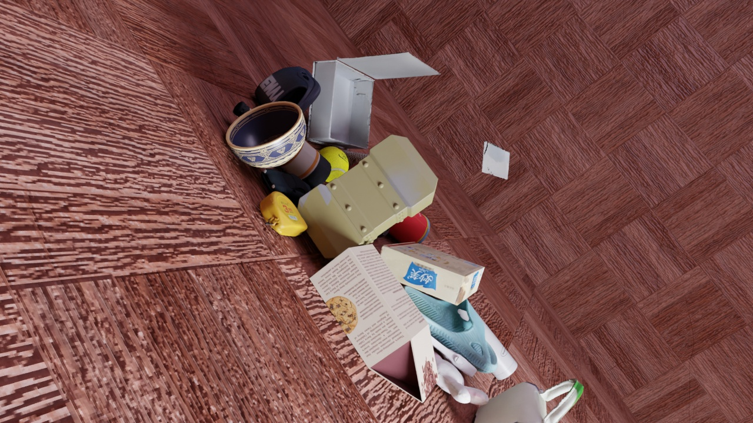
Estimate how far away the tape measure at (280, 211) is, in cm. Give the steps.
Edge pixels: (267, 195), (297, 236)
True span across the view ≈ 6.7 cm
Span in the image = √((297 − 267)² + (236 − 195)²) = 51 px
Focal length ≈ 540 px
Distance = focal length × true span ÷ span in the image = 540 × 6.7 ÷ 51 = 70.9 cm
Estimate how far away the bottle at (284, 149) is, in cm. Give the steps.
Edge pixels: (226, 131), (330, 169)
True span across the view ≈ 17.5 cm
Span in the image = √((330 − 226)² + (169 − 131)²) = 111 px
Distance = focal length × true span ÷ span in the image = 540 × 17.5 ÷ 111 = 85.1 cm
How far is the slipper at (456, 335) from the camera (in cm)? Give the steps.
Edge pixels: (404, 288), (495, 370)
True span across the view ≈ 21.5 cm
Span in the image = √((495 − 404)² + (370 − 288)²) = 122 px
Distance = focal length × true span ÷ span in the image = 540 × 21.5 ÷ 122 = 95.2 cm
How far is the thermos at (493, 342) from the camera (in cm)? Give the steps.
Edge pixels: (457, 312), (516, 363)
True span across the view ≈ 15.9 cm
Span in the image = √((516 − 457)² + (363 − 312)²) = 78 px
Distance = focal length × true span ÷ span in the image = 540 × 15.9 ÷ 78 = 110.1 cm
